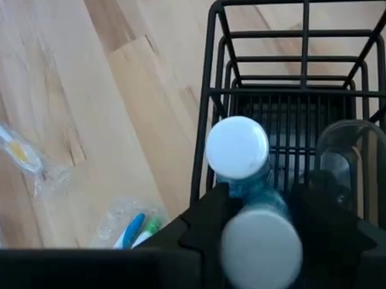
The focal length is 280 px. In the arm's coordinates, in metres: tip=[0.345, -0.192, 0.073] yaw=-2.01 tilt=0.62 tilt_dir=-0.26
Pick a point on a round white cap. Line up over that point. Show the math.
Round white cap: at (238, 150)
Going straight down, the gripper lands at: (261, 193)
Gap right in the picture ~ -0.007 m
Gap up in the picture ~ 0.012 m
Picture right, in the arm's axes = (cos(yaw), sin(yaw)) = (cos(-2.01), sin(-2.01)) = (-0.425, -0.905)
Picture up, in the arm's axes = (-sin(yaw), cos(yaw)) = (0.905, -0.425)
Move = gap right * picture right + gap up * picture up = -0.007 * (-0.425, -0.905) + 0.012 * (0.905, -0.425) = (0.014, 0.001) m
New position = tip + move = (0.345, -0.192) + (0.014, 0.001) = (0.359, -0.191) m
Distance to move = sqrt(0.014**2 + 0.001**2) = 0.014 m
Lined up to begin with (within 0.02 m)? 0.014 < 0.02, so yes
